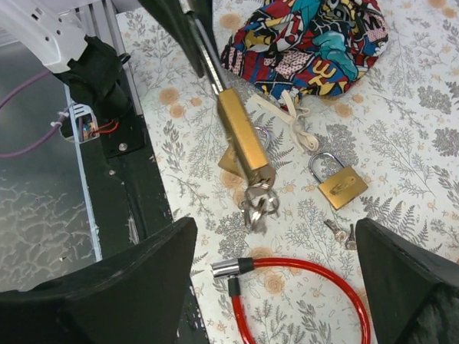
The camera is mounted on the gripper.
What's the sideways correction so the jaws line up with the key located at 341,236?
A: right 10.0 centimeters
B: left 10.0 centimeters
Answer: A
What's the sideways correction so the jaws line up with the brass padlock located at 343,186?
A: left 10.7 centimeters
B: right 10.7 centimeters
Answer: B
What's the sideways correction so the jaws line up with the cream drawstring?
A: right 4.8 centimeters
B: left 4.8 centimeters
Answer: A
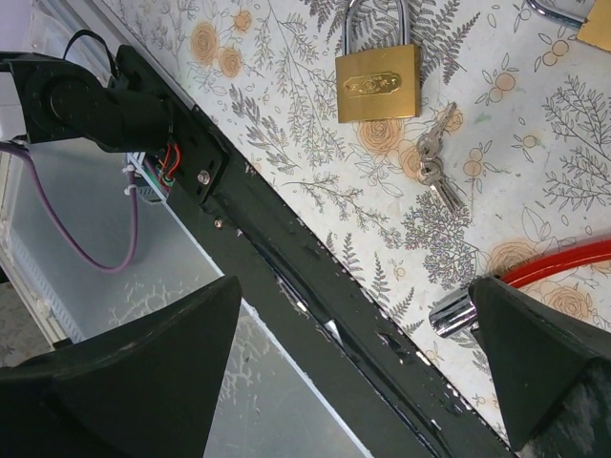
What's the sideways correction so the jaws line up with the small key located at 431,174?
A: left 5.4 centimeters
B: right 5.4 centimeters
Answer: B
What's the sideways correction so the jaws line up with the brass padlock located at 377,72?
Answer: right 1.3 centimeters
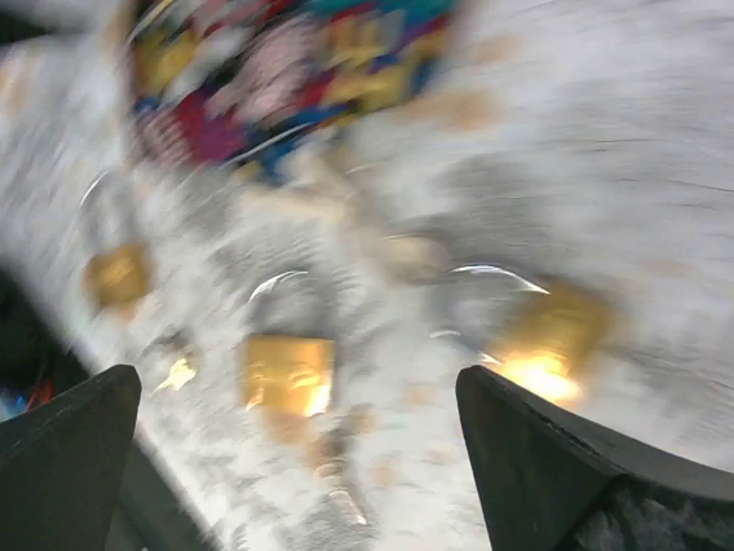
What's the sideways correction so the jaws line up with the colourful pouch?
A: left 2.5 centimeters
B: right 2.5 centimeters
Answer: A
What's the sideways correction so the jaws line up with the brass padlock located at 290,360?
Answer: left 0.7 centimeters
